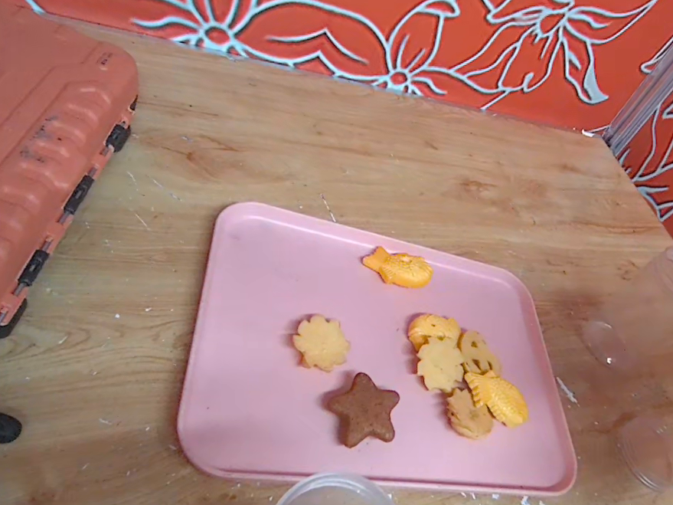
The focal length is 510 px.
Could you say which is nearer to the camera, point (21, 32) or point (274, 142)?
point (21, 32)

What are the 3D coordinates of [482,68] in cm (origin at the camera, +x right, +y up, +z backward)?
(21.0, 24.0, -71.7)

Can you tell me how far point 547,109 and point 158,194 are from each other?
61.6 centimetres

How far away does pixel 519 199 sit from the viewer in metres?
0.64

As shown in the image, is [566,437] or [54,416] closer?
[54,416]

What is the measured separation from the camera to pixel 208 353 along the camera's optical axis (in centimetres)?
36.9

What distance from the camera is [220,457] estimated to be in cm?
32.6

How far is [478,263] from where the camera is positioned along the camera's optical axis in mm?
506

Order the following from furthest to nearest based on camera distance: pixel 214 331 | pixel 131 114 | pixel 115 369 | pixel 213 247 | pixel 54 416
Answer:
pixel 131 114
pixel 213 247
pixel 214 331
pixel 115 369
pixel 54 416

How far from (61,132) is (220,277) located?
5.14 inches

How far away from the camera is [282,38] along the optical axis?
0.63 m

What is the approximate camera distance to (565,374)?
46.5 cm

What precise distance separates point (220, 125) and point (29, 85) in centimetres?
16.2

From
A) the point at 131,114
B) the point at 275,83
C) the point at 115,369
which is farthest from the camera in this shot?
the point at 275,83

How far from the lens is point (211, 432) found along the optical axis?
0.33 metres

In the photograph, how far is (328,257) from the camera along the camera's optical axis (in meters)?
0.46

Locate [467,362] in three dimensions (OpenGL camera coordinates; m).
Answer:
(0.112, -0.087, -0.417)

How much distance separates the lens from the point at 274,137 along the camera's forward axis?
540 millimetres

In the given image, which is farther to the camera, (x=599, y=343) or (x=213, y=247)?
(x=599, y=343)

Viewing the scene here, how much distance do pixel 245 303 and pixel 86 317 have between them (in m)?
0.10

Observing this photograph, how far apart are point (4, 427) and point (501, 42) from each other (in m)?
0.66

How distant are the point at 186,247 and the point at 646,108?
791 mm

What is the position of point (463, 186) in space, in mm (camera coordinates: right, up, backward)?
(156, 73, -606)
